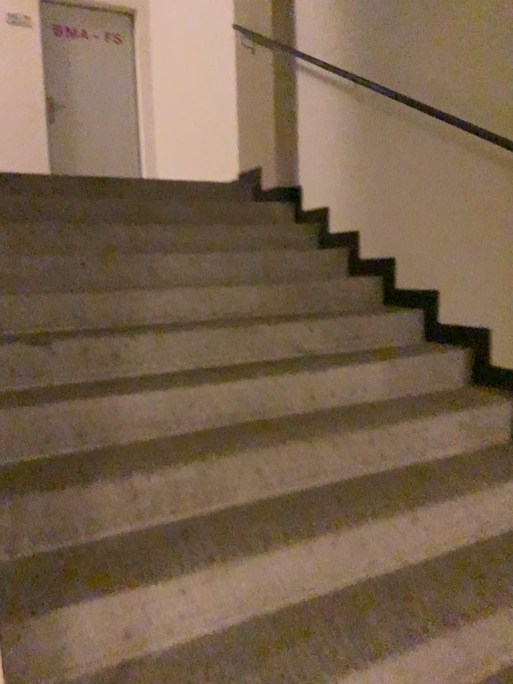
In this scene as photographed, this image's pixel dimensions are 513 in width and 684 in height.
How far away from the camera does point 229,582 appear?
1.48 meters

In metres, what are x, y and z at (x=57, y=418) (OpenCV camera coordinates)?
(-0.63, 0.24, 1.84)

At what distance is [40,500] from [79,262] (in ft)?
4.67

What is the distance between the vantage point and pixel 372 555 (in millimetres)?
1655

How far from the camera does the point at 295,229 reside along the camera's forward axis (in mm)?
3593

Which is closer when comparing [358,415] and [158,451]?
[158,451]

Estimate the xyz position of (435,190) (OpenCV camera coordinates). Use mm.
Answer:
(836, -706, 2728)

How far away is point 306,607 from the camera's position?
1.48 meters

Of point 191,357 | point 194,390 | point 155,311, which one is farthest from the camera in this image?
point 155,311

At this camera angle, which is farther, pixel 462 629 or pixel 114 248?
pixel 114 248

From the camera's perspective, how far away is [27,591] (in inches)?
53.6

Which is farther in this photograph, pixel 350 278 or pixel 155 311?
pixel 350 278

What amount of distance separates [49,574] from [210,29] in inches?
168

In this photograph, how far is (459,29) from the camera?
2496 millimetres

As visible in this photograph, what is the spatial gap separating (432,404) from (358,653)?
44.5 inches

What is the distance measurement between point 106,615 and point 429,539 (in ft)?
3.11

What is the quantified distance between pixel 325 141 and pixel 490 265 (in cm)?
147

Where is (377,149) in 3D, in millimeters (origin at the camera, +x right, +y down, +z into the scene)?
(641, -1015, 3077)

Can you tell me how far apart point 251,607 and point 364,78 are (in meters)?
2.73

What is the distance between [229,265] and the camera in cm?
303

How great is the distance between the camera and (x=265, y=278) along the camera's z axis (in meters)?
2.96

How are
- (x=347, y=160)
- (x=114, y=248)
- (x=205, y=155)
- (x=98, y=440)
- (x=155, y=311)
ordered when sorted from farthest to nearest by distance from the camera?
1. (x=205, y=155)
2. (x=347, y=160)
3. (x=114, y=248)
4. (x=155, y=311)
5. (x=98, y=440)

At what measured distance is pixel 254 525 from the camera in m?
1.65
